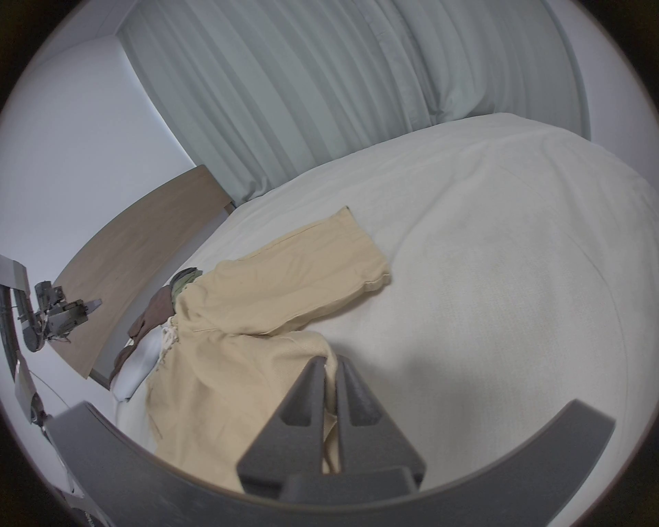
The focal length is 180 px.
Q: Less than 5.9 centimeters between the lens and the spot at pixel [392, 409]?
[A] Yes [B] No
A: B
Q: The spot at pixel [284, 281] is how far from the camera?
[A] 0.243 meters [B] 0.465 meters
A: A
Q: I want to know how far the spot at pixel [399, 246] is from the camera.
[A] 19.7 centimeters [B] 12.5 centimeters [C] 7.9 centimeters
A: A
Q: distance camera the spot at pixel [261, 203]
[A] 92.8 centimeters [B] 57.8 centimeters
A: A
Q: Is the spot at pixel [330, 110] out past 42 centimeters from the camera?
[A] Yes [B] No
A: A
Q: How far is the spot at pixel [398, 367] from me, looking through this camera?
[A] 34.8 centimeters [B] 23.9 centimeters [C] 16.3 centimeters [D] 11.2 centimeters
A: D
